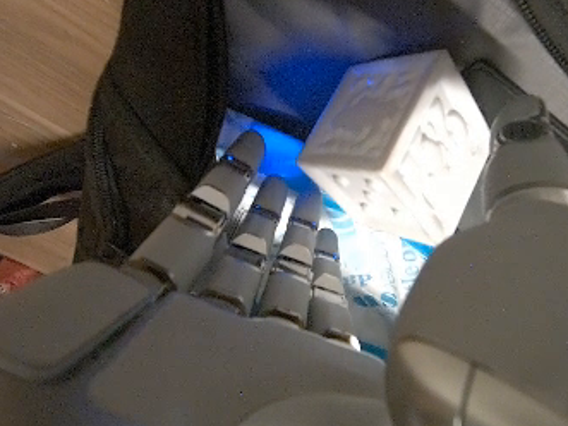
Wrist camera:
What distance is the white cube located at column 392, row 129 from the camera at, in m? It's roughly 0.129 m from the lens.
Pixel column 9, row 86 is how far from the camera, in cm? I'd say 35.7 cm.
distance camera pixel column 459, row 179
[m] Maybe 0.139 m.
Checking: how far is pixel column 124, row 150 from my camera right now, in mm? I'd estimate 186 mm.
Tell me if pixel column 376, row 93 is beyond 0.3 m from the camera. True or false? False.
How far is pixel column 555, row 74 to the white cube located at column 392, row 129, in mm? roughly 62 mm
